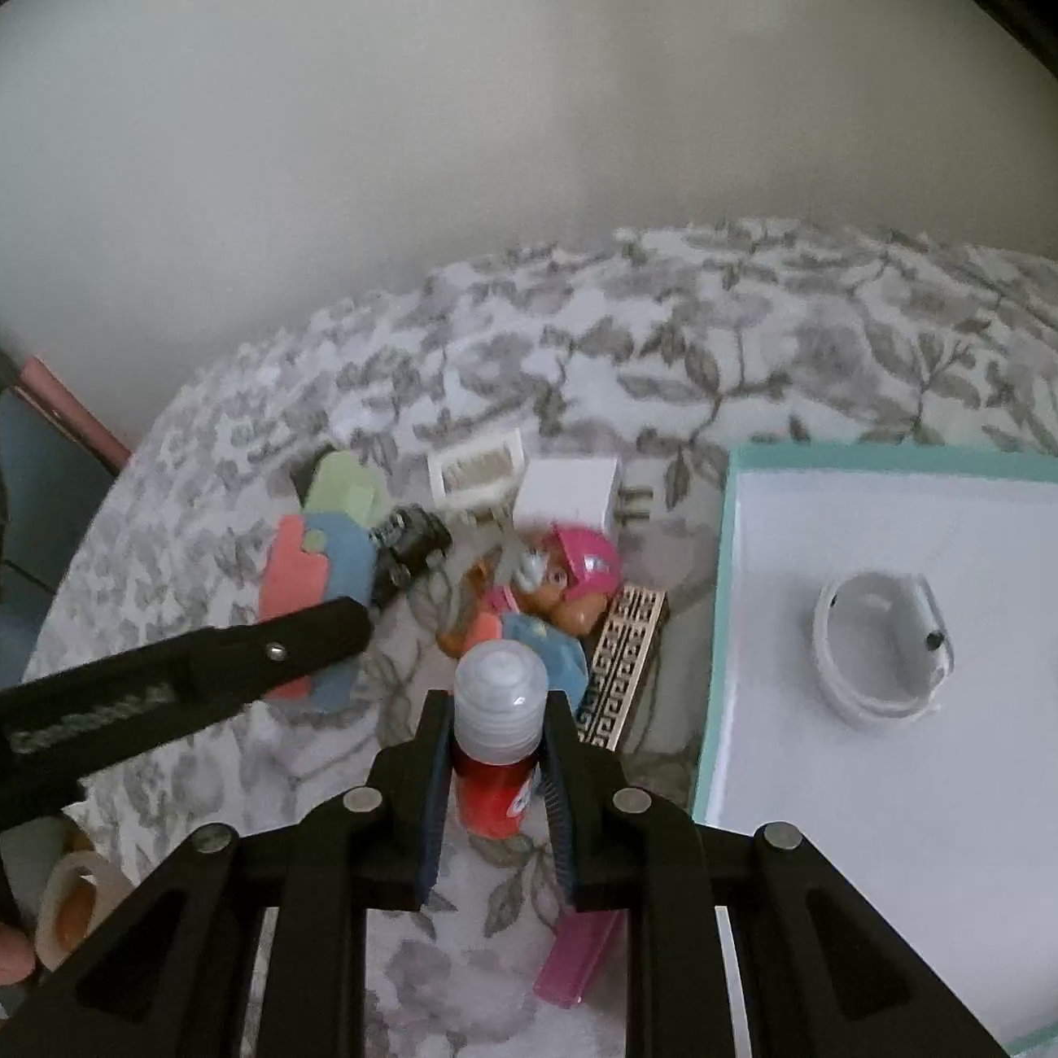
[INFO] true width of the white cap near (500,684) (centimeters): 2
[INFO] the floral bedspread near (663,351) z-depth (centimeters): 26
